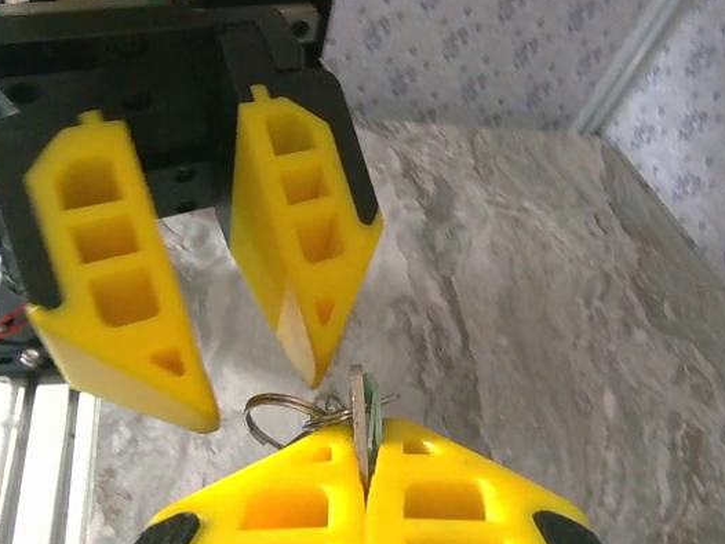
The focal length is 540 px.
<question>Could you figure out which of the key located at column 361, row 412 and the spot at column 411, row 362 is farther away?</question>
<answer>the spot at column 411, row 362</answer>
<question>Please report the distance between the lens and the spot at column 305, row 533.</question>
<answer>2.4 in</answer>
<question>Which is nearest the camera out of the spot at column 68, row 354 and the spot at column 640, row 171?</question>
<answer>the spot at column 68, row 354</answer>
<question>Do you think the spot at column 488, row 170 or the spot at column 42, row 526 is closer to the camera?</question>
<answer>the spot at column 42, row 526</answer>
